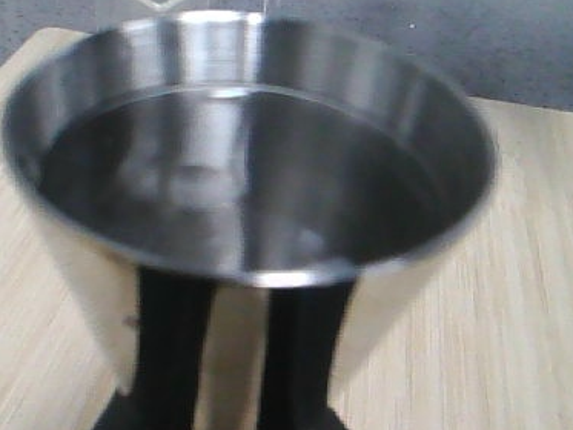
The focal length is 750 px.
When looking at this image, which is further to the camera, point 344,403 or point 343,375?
point 344,403

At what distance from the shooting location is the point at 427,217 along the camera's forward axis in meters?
0.084

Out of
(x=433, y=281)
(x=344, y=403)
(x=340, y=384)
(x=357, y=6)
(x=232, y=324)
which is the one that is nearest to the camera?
(x=232, y=324)

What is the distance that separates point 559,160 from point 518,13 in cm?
20.2

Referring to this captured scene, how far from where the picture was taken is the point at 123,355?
2.83 inches

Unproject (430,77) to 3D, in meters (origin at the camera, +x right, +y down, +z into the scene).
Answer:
(0.016, -0.015, 0.085)

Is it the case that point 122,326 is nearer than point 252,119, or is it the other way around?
point 122,326

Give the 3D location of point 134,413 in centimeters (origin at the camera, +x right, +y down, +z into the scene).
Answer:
(-2.0, 2.6, 9.7)

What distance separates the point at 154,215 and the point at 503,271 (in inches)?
7.11

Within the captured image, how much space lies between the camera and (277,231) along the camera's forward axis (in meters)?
0.095

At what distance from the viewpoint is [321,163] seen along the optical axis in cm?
9.2

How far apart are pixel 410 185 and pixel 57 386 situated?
0.134 metres

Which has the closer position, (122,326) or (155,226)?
(122,326)

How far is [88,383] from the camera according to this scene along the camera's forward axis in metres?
0.191

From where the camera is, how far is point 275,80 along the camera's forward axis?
0.092m

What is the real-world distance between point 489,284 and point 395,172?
16.5 cm

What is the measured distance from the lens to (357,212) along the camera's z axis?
0.303 feet

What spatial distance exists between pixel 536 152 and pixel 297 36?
0.245 m

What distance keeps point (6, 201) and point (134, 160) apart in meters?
0.172

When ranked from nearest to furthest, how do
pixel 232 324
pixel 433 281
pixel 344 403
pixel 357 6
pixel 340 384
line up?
pixel 232 324 → pixel 340 384 → pixel 344 403 → pixel 433 281 → pixel 357 6

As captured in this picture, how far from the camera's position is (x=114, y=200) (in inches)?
3.50

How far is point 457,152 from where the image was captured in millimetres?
81

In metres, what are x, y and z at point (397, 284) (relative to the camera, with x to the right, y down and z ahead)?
(0.009, 0.006, 0.063)
